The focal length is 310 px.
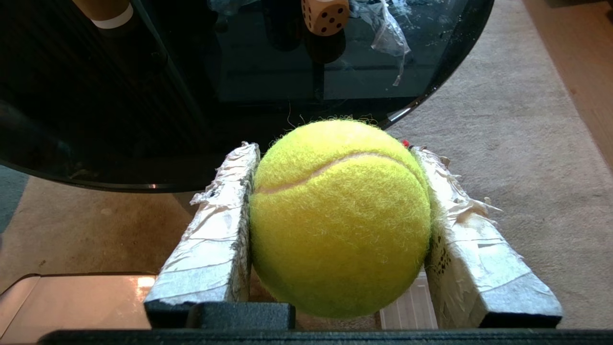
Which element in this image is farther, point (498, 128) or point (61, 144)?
point (498, 128)

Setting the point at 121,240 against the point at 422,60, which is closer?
the point at 422,60

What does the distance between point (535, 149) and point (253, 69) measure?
2.527ft

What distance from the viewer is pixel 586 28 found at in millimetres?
1001

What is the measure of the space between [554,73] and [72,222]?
4.566 ft

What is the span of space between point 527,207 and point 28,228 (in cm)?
123.0

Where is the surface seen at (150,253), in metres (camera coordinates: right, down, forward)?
(-0.375, 0.188, 0.741)

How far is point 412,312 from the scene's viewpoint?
2.146ft

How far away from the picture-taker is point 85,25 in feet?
1.455

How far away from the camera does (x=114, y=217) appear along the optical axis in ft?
2.565

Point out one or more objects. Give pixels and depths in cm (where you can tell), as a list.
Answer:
- beige carpet (503, 144): 80.1 cm
- tennis ball (340, 216)

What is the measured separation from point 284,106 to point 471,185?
23.55 inches

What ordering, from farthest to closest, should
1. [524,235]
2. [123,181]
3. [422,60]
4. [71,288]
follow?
[524,235] > [71,288] > [422,60] > [123,181]

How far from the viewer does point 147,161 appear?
34.2cm

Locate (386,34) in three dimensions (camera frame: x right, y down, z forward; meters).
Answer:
(0.104, -0.183, 0.398)

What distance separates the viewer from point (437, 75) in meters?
0.379

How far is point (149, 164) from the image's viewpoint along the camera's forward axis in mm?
340

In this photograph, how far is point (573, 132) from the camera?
82.3 cm
